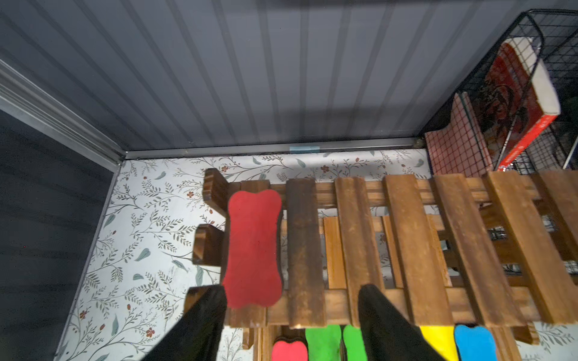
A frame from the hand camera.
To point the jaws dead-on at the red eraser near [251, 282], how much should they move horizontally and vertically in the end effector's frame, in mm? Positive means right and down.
-24, 26
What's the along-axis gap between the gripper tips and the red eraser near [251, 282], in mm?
26
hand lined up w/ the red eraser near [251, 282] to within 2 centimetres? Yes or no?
No
